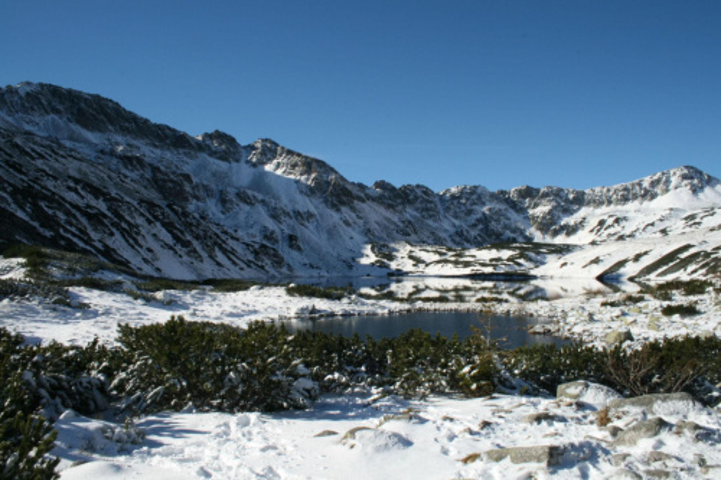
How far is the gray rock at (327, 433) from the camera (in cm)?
660.5
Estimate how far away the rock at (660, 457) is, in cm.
497.3
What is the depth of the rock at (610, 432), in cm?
579.1
